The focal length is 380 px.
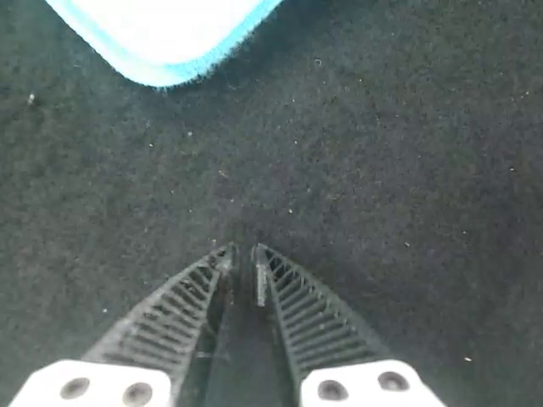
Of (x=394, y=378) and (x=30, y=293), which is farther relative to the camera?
(x=30, y=293)

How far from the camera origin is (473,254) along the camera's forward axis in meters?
0.15

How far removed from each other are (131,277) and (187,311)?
49 mm

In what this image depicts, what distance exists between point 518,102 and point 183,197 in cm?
13.6

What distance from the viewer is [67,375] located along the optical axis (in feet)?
0.25

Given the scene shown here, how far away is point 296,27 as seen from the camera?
0.15 m

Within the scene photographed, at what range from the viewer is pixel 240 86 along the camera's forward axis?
14.5 cm

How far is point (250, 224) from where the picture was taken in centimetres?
14.2

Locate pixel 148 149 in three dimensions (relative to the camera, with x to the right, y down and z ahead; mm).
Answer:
(-43, -18, 141)

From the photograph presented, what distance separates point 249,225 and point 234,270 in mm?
24

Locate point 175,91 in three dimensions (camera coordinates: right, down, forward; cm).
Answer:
(-3.4, -3.9, 14.3)

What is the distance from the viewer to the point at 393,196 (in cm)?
14.7

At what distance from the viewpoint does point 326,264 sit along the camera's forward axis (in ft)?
0.47

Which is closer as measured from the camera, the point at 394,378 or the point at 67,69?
the point at 394,378

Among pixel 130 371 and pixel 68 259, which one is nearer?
pixel 130 371

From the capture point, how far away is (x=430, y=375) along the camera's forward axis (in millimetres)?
143

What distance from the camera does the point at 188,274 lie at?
111mm

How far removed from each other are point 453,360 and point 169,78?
149 mm

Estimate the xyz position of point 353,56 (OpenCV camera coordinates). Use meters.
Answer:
(0.034, -0.055, 0.149)

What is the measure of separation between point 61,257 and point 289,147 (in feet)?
0.30

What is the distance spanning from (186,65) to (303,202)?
6.6 centimetres
